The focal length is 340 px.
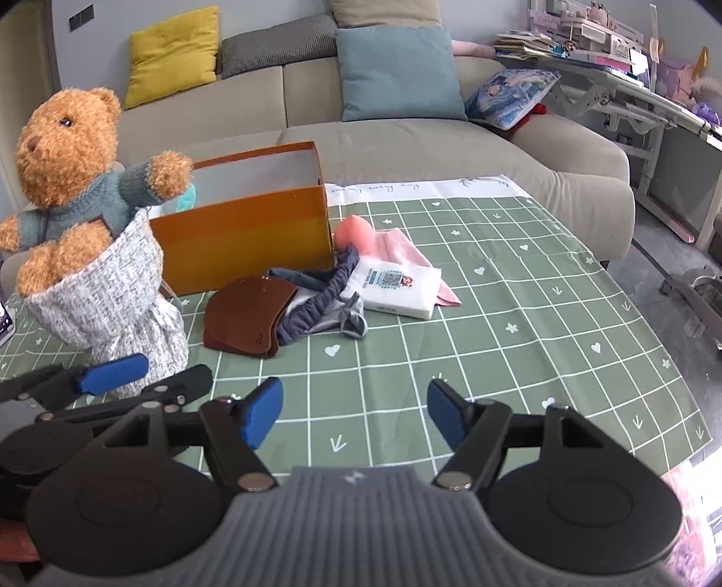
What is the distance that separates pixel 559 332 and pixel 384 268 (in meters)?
0.21

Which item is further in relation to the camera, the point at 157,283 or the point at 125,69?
the point at 125,69

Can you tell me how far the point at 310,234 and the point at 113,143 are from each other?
234mm

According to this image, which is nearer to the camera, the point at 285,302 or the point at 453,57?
the point at 285,302

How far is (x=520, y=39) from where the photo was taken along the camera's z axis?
934 mm

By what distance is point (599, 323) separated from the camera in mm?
316

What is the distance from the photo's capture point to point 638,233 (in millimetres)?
1199

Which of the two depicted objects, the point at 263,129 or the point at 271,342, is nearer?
the point at 271,342

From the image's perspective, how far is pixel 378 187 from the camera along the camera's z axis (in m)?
0.59

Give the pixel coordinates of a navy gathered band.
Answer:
[316,303]

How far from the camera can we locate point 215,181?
49.9 cm

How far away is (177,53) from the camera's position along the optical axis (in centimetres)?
93.4

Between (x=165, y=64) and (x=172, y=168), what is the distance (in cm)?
128.3

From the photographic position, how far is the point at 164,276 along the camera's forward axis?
14.59 inches

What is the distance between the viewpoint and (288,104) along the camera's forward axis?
42.96 inches

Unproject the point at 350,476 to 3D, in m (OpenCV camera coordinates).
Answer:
(-0.001, 0.035, 0.063)

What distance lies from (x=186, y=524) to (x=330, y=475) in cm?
3.1

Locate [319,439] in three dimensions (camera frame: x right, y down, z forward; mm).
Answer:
(-29, 106, 252)
